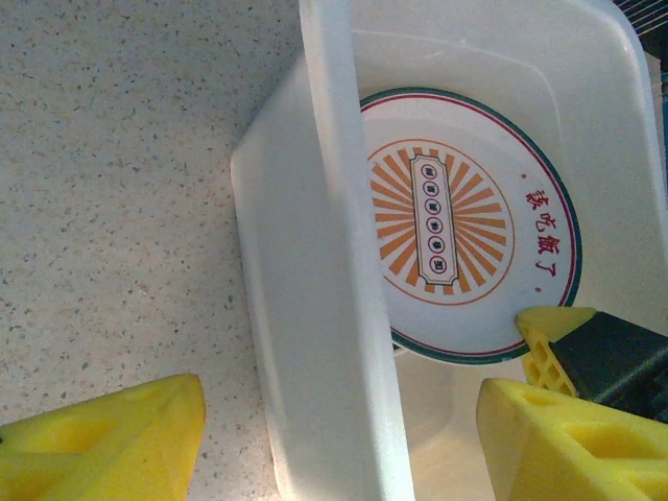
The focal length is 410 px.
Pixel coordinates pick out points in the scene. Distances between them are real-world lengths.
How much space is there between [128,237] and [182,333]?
7.1cm

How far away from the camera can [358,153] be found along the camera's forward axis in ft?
0.430

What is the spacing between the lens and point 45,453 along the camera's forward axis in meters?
0.060

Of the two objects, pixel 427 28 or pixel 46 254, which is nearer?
pixel 427 28

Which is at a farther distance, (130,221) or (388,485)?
(130,221)

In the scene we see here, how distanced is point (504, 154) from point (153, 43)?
25.0cm

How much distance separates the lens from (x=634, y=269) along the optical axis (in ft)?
0.831

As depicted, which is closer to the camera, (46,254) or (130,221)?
(46,254)

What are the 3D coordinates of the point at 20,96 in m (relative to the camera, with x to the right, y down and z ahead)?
(-0.181, -0.089, 0.232)

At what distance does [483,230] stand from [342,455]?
6.55 inches

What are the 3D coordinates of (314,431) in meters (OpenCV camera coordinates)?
(-0.009, 0.087, 0.194)

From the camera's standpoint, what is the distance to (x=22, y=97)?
23.3 centimetres

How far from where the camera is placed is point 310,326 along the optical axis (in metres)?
0.180

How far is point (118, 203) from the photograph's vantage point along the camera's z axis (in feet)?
0.834

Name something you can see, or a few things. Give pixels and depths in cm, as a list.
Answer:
- sunburst plate [459, 224]: 26.0 cm

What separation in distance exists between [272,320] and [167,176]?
12.2 cm

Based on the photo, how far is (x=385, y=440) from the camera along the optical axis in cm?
12.8

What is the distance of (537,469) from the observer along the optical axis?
6.7 centimetres
